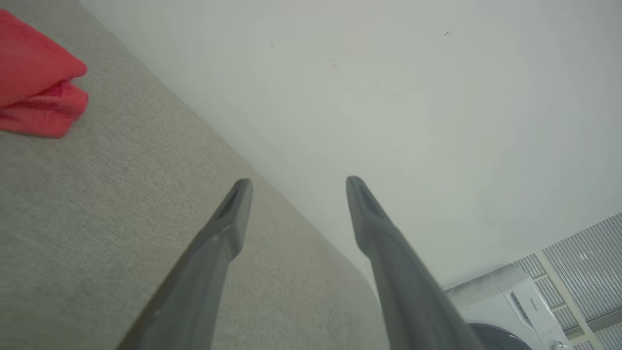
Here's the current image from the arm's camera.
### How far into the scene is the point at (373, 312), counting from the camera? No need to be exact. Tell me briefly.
Depth: 0.58 m.

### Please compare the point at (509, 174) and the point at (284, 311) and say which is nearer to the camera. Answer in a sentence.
The closer one is the point at (284, 311).

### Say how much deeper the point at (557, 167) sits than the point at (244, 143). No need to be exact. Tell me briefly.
Approximately 0.17 m.

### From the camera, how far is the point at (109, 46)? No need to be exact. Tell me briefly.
About 0.30 m.

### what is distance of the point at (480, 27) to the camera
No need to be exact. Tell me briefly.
Around 0.53 m.

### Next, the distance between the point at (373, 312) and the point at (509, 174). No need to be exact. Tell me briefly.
roughly 0.66 m

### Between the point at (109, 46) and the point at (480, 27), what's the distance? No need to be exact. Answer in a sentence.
It comes to 0.72 m.

